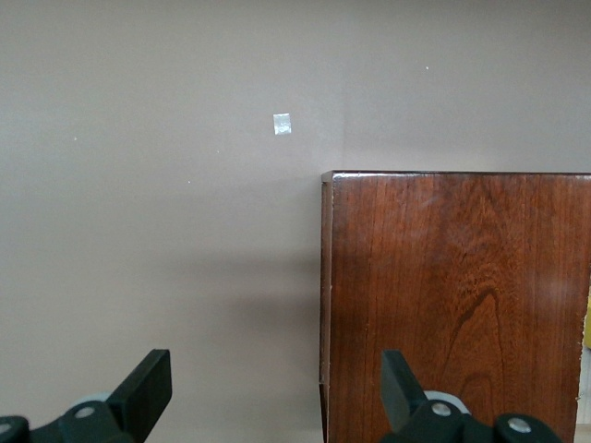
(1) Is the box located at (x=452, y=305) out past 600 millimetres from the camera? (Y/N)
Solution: N
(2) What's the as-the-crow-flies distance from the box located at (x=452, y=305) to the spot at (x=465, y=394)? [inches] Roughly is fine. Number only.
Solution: 4
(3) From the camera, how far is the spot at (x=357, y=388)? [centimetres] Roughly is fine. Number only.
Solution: 36
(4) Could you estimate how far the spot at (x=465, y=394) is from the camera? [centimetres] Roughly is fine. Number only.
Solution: 36
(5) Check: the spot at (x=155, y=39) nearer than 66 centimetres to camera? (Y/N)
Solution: Y
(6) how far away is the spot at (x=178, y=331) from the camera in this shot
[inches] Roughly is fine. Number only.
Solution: 23
